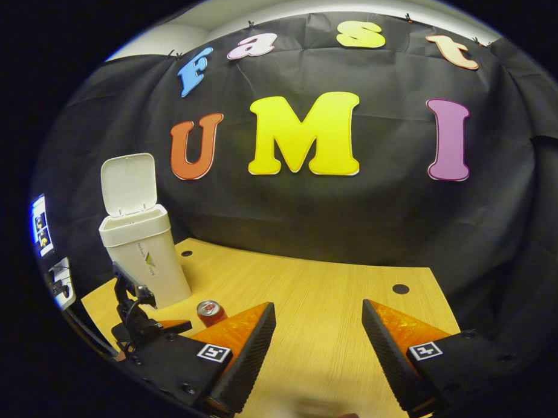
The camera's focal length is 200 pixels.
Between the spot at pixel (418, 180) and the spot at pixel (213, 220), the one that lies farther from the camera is the spot at pixel (213, 220).
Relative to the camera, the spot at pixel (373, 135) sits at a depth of 47 centimeters.
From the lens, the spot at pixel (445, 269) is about 50 centimeters away.
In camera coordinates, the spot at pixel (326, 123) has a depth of 51 centimeters.
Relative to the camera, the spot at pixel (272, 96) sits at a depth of 56 centimeters.
